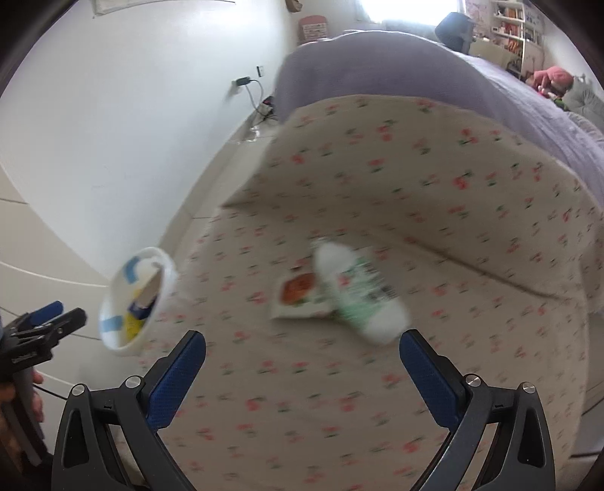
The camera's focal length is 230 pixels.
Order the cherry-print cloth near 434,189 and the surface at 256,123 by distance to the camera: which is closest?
cherry-print cloth near 434,189
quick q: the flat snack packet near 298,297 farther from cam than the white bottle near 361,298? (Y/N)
Y.
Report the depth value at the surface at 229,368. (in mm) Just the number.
206
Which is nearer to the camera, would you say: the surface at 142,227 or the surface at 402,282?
surface at 402,282
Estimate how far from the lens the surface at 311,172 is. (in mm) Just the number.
212
